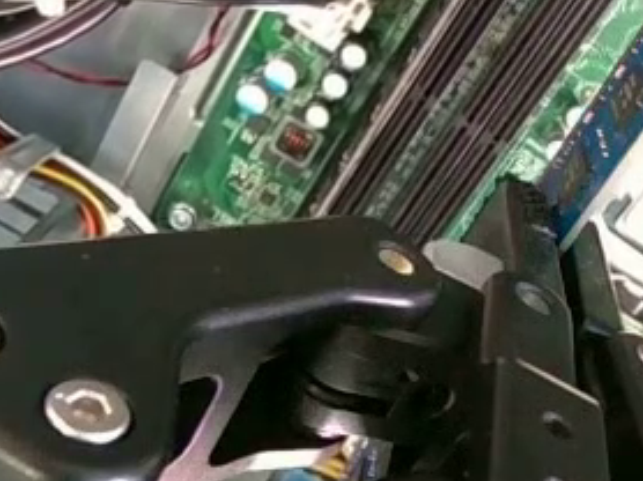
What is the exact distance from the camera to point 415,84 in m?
0.225

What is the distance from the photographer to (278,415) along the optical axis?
0.113m

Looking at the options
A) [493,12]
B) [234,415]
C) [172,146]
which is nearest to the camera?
[234,415]

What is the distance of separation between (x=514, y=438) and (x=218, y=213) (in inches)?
7.03

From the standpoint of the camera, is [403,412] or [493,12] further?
[493,12]

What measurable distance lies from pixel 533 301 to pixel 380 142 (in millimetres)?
115

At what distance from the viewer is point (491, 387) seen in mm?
95

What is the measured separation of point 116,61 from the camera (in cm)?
25.8

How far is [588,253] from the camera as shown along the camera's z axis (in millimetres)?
149

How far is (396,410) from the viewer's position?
4.48 inches

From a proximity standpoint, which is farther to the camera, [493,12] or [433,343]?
[493,12]

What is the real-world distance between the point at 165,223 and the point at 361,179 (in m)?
0.059

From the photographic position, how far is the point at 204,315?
9.3 centimetres

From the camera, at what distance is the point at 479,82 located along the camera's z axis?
22.4 cm

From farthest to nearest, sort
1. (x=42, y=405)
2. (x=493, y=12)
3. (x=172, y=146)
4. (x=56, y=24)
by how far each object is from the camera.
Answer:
(x=172, y=146)
(x=493, y=12)
(x=56, y=24)
(x=42, y=405)

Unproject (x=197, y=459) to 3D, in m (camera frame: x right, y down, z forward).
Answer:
(-0.013, 0.024, 0.101)

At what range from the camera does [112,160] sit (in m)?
0.261

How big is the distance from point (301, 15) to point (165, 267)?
0.364ft

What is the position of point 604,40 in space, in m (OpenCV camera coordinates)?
(0.069, -0.049, 0.219)

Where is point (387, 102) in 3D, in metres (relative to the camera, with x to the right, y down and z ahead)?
(0.016, -0.032, 0.221)

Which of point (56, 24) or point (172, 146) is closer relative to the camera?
point (56, 24)

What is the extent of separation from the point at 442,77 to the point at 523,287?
111 mm
